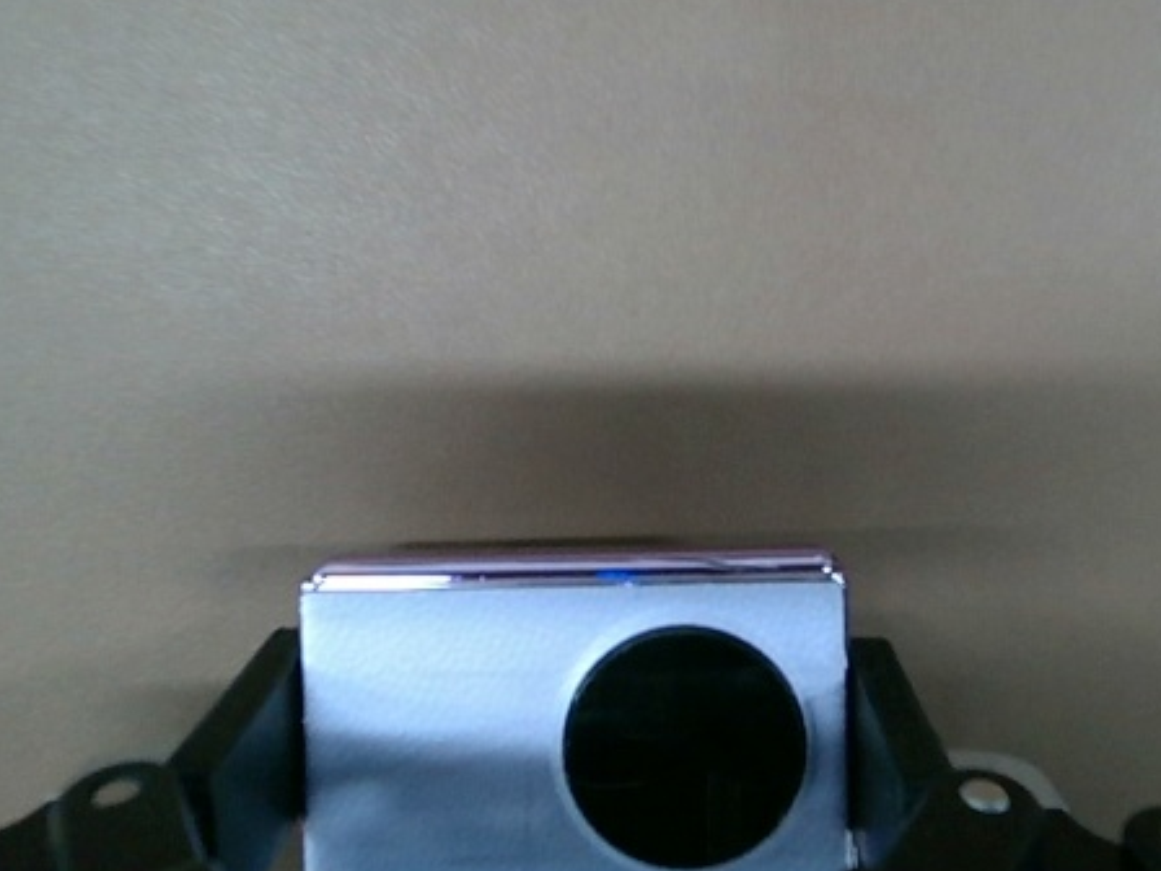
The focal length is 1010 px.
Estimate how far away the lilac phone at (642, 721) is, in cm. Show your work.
Real size ≈ 7.0 cm
Edge pixels: (307, 721), (846, 721)
Size in the image = 846 − 307 = 539 px
Distance = focal length × real size / size in the image = 1010 × 7.0 / 539 = 13.1 cm
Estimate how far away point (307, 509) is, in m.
0.163
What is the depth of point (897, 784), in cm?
11.5
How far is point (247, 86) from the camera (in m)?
0.161
